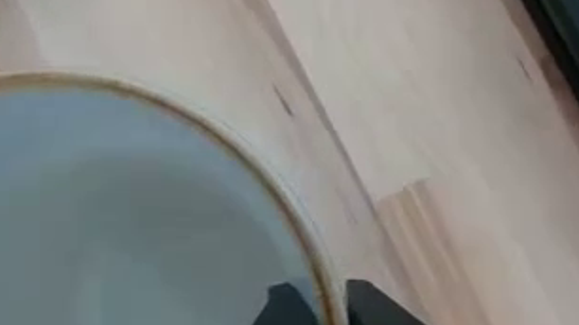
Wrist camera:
Q: Along the viewing direction, how far away is the surface at <379, 8>?
a) 15 cm b) 25 cm
A: b)
Q: Say how much deeper the surface at <280, 99> sits than the surface at <40, 159>.
a) 13 cm b) 30 cm c) 20 cm d) 46 cm
A: a)
Q: distance from camera to the surface at <445, 257>?
a) 36 cm b) 23 cm
A: b)
Q: Could you estimate how far the surface at <564, 180> is from the camera?
a) 48 cm b) 25 cm
A: b)
Q: does the camera sit more than 20 cm from the surface at <311, 163>
a) Yes b) No
A: a)
Q: At what distance from the camera does the surface at <394, 278> appear?
a) 23 cm b) 9 cm c) 14 cm
A: a)
